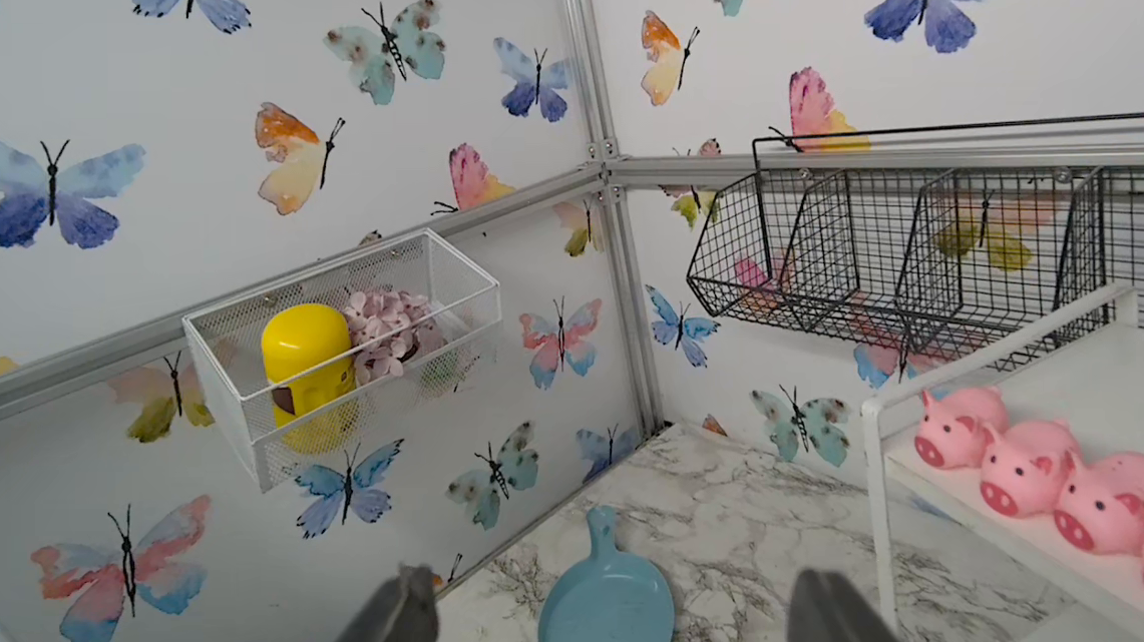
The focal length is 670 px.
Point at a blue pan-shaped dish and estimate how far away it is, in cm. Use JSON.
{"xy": [612, 608], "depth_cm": 72.7}
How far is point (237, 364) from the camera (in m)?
0.666
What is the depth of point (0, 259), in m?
0.594
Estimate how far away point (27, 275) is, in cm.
60.6
